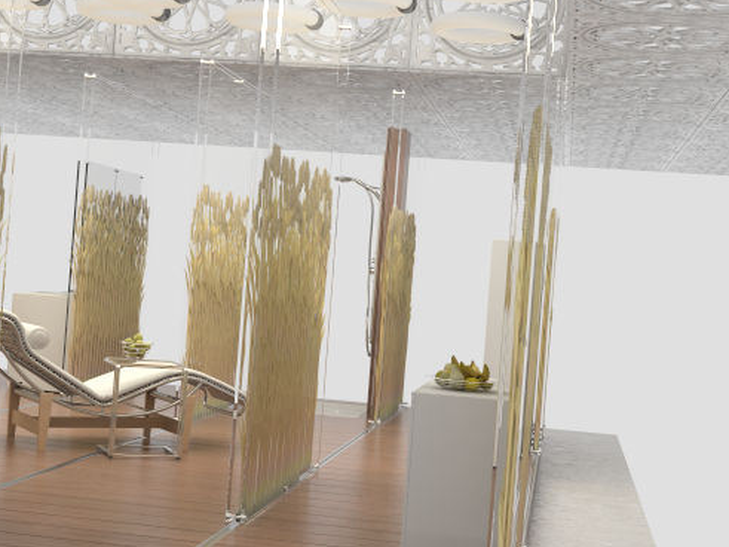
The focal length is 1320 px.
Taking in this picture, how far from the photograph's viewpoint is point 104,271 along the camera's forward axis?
11074 mm

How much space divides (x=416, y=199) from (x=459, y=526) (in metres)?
6.72

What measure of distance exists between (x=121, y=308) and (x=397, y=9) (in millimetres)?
3973

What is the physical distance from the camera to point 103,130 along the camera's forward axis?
10794mm

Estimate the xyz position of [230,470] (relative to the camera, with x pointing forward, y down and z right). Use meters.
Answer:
(5.91, 0.88, -0.60)

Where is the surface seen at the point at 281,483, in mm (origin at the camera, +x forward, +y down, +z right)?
(6641, 1060, -420)

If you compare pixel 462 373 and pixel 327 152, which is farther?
pixel 327 152

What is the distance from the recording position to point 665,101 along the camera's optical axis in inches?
437

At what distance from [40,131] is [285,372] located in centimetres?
1250

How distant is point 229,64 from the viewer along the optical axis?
1083cm

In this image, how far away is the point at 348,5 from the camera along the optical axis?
9354mm

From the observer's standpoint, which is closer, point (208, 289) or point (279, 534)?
point (279, 534)

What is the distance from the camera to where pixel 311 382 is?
7.24 meters

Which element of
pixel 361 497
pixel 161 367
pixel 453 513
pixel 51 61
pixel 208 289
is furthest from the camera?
pixel 51 61

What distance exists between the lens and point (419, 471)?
16.4 feet

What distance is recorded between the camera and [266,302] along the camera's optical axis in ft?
19.7

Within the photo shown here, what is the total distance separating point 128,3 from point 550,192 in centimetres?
524

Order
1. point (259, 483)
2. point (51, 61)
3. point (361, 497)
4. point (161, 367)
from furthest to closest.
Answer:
point (51, 61) → point (161, 367) → point (361, 497) → point (259, 483)

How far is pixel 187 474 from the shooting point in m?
7.17

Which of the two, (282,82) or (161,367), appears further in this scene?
(161,367)

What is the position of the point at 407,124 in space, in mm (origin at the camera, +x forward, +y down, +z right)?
(10521, -1192, 342)

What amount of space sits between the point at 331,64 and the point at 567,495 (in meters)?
3.28

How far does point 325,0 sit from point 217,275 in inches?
137
